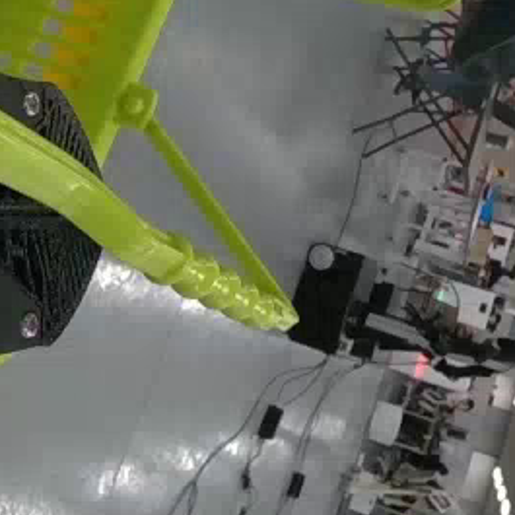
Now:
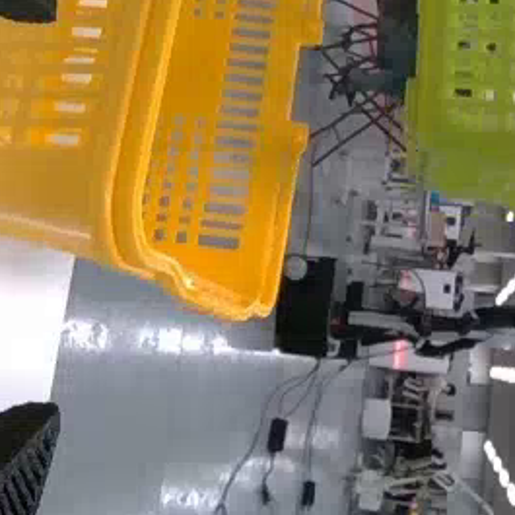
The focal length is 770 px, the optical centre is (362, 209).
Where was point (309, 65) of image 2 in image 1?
[378, 53]
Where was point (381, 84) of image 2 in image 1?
[448, 87]
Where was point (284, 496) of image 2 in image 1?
[267, 485]
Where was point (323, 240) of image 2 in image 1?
[361, 234]
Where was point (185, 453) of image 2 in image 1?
[160, 424]
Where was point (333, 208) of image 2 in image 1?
[378, 204]
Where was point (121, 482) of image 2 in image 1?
[79, 443]
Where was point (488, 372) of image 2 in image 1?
[512, 398]
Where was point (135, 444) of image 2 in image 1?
[102, 406]
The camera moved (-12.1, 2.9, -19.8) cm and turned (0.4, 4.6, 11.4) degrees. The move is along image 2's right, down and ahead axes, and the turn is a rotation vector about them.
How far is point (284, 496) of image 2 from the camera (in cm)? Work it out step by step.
Same point in image 1: (267, 485)
Lens distortion: small
With the camera's turn undone = (267, 485) rotated by (-0.4, -4.6, -11.4) degrees = (262, 514)
Shift in x = 262 - 284 = -22 px
Pixels from centre = 262 - 362 = -100 px
Depth = (focal length * move right - pixels from centre * move ahead) / shift = (770 * (-12.1) - (-100) * (-19.8)) / (-22) = (-9317 - 1980) / (-22) = -11297 / (-22) = 513.5 cm
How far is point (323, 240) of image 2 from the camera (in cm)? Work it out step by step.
Same point in image 1: (361, 234)
Lens distortion: small
With the camera's turn undone = (361, 234) rotated by (-0.4, -4.6, -11.4) degrees = (305, 245)
Shift in x = 305 - 323 = -18 px
Pixels from centre = 305 - 362 = -57 px
Depth = (focal length * move right - pixels from centre * move ahead) / shift = (770 * (-12.1) - (-57) * (-19.8)) / (-18) = (-9317 - 1128.6) / (-18) = -10445.6 / (-18) = 580.3 cm
